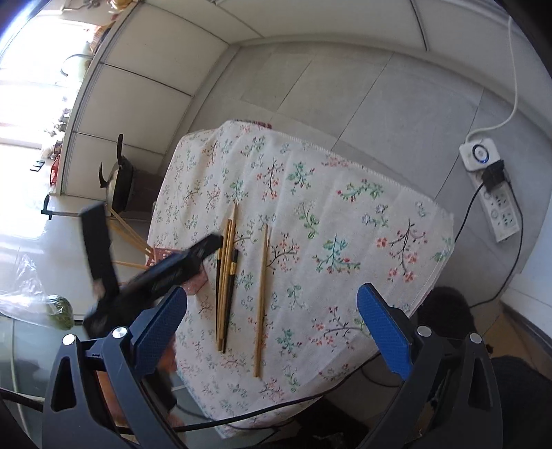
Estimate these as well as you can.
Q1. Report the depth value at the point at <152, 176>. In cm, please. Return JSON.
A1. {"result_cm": 103.6}

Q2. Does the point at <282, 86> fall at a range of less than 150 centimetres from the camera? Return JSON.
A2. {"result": true}

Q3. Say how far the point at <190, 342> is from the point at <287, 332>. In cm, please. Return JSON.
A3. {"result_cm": 29.6}

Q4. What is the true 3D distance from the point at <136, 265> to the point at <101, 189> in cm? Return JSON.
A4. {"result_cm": 106.7}

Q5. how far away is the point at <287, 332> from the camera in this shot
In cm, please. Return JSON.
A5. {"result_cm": 25.4}

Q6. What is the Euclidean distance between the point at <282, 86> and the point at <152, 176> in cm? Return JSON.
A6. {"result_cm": 83.1}

